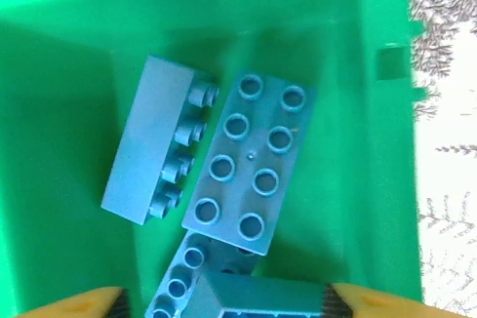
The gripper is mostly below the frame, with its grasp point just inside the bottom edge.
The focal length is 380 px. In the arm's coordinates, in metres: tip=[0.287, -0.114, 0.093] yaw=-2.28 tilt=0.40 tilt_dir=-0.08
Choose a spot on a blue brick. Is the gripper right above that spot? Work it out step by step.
Blue brick: pixel (164, 123)
Where the gripper would land: (251, 249)
Error right in the image ≈ -0.034 m
Error up in the image ≈ 0.042 m
Image right, in the arm's axes = (cos(yaw), sin(yaw)) = (cos(-2.28), sin(-2.28)) = (-0.651, -0.759)
Image up, in the arm's axes = (-sin(yaw), cos(yaw)) = (0.759, -0.651)
Move = error right × image right + error up × image up = -0.034 × (-0.651, -0.759) + 0.042 × (0.759, -0.651) = (0.054, -0.002) m
Target = tip + move = (0.287, -0.114) + (0.054, -0.002) = (0.341, -0.116) m
Distance to move = √(0.054² + (-0.002)²) = 0.054 m
Lined up (within 0.02 m)? 0.054 ≥ 0.02, so no
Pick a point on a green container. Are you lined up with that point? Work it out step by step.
Green container: pixel (45, 111)
Where the gripper would land: (251, 249)
Error right in the image ≈ -0.067 m
Error up in the image ≈ 0.048 m
Image right, in the arm's axes = (cos(yaw), sin(yaw)) = (cos(-2.28), sin(-2.28)) = (-0.651, -0.759)
Image up, in the arm's axes = (-sin(yaw), cos(yaw)) = (0.759, -0.651)
Move = error right × image right + error up × image up = -0.067 × (-0.651, -0.759) + 0.048 × (0.759, -0.651) = (0.080, 0.020) m
Target = tip + move = (0.287, -0.114) + (0.080, 0.020) = (0.367, -0.094) m
Distance to move = √(0.080² + 0.020²) = 0.082 m
Lined up (within 0.02 m)? 0.082 ≥ 0.02, so no
